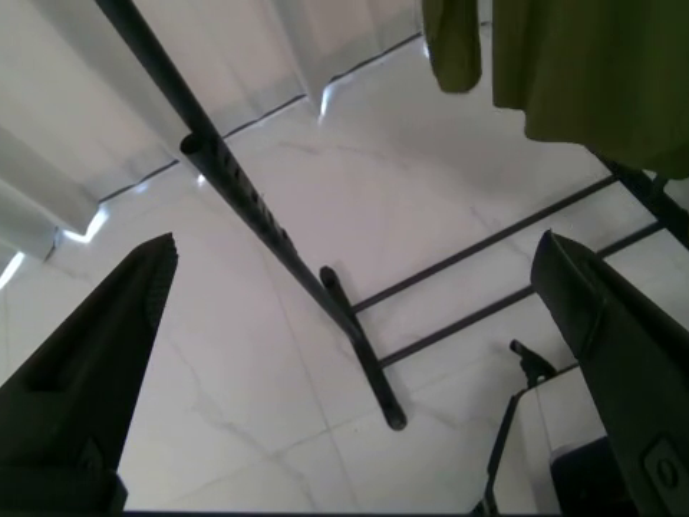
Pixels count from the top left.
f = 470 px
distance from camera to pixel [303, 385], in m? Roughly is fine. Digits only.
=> 1.1
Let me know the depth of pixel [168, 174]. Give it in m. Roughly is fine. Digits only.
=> 1.4
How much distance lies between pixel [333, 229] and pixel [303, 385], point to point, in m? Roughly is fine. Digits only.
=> 0.4
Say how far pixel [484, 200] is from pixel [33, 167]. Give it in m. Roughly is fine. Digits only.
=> 1.2
